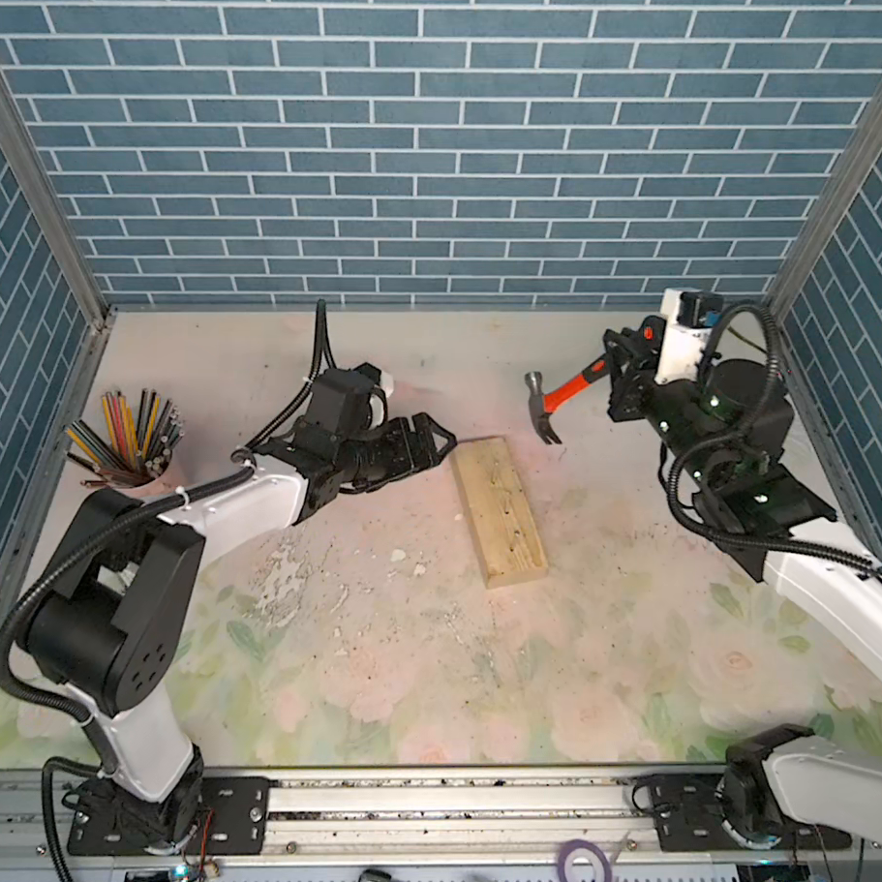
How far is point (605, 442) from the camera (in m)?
1.07
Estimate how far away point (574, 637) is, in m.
0.89
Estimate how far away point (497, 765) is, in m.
0.79
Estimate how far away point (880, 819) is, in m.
0.53
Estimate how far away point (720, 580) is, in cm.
93.1
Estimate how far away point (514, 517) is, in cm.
94.2
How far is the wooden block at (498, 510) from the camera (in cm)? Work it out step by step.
Opposite edges: (479, 439), (517, 581)
Physical span ≈ 20.5 cm
Apparent span = √((517 - 479)² + (581 - 439)²) = 147 px
Focal length ≈ 710 px
Depth = focal length × physical span / apparent span = 710 × 20.5 / 147 = 99.0 cm
